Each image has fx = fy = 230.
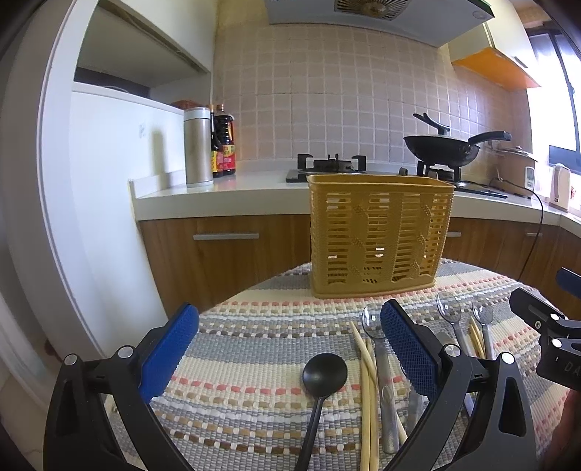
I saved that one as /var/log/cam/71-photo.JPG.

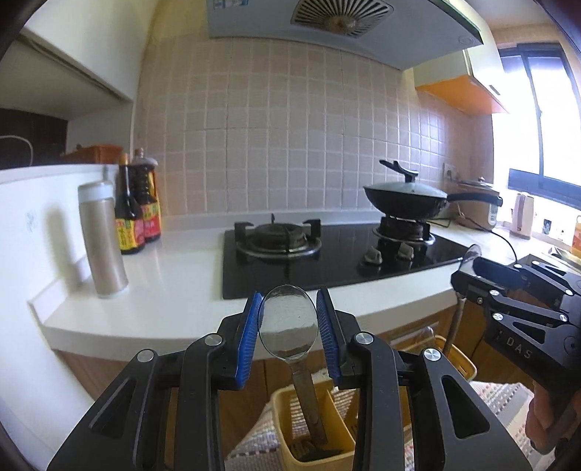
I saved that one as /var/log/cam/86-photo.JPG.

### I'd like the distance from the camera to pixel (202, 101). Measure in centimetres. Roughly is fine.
66

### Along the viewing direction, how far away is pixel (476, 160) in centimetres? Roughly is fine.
102

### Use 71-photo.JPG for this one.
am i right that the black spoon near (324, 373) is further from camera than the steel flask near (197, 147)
no

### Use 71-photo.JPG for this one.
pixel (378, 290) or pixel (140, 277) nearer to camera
pixel (378, 290)

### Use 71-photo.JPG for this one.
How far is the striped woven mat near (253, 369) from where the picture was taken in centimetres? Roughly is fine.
18

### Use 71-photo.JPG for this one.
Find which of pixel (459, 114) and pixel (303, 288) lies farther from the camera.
pixel (459, 114)

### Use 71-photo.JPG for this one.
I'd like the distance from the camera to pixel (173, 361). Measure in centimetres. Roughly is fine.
7

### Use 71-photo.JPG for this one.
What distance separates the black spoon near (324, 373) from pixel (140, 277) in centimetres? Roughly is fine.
48

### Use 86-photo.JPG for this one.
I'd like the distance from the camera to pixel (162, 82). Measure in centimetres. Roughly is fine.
60

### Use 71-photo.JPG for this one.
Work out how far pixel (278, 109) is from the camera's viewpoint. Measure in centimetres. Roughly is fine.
88

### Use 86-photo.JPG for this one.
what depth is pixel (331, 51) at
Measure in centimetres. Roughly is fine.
71

